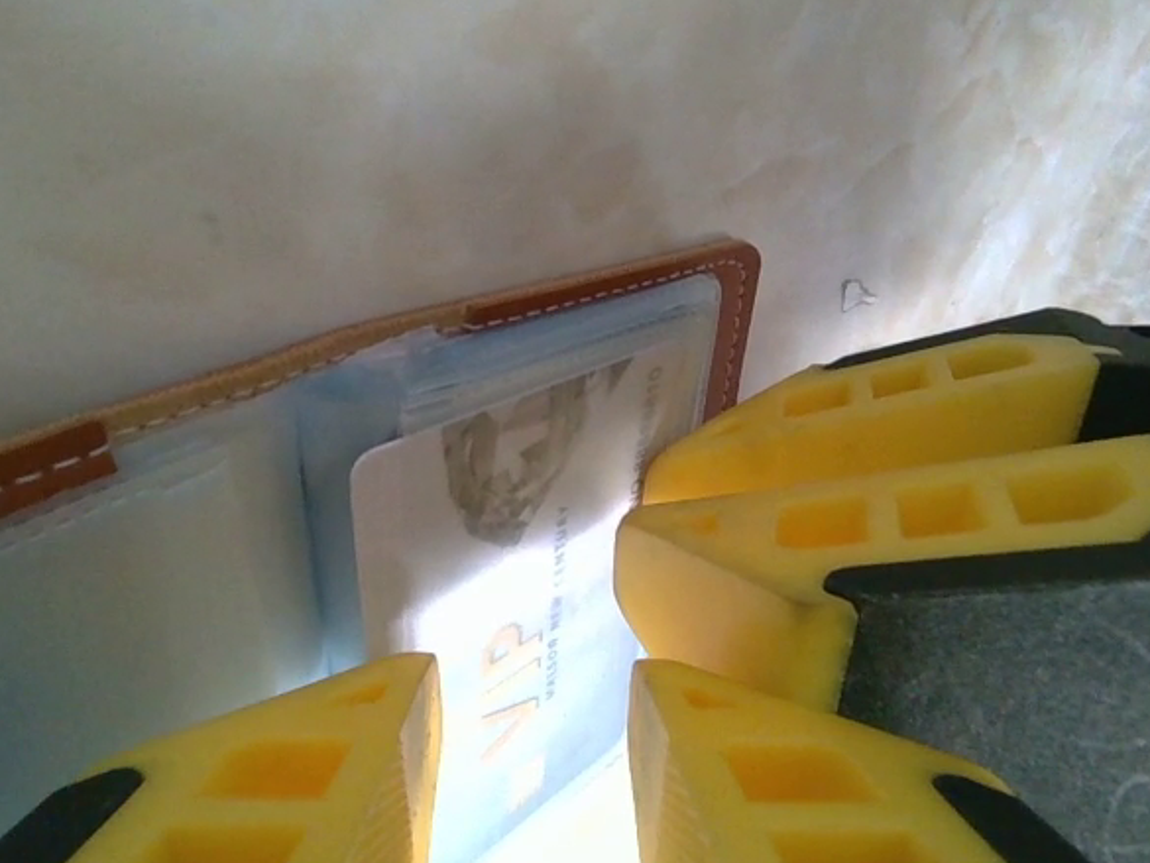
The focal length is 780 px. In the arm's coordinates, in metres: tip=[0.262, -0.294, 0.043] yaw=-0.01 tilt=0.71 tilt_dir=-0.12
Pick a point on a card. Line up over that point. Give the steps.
Card: pixel (474, 563)
Where the gripper would land: (471, 632)
Error right in the image ≈ 0.001 m
Error up in the image ≈ 0.011 m
Image right, in the arm's axes = (cos(yaw), sin(yaw)) = (cos(-0.01), sin(-0.01)) = (1.000, -0.010)
Image up, in the arm's axes = (-sin(yaw), cos(yaw)) = (0.010, 1.000)
Move = error right × image right + error up × image up = 0.001 × (1.000, -0.010) + 0.011 × (0.010, 1.000) = (0.001, 0.011) m
Goal = tip + move = (0.262, -0.294) + (0.001, 0.011) = (0.263, -0.283) m
Distance to move = √(0.001² + 0.011²) = 0.011 m
Lined up before moving (within 0.02 m)? 0.011 < 0.02, so yes
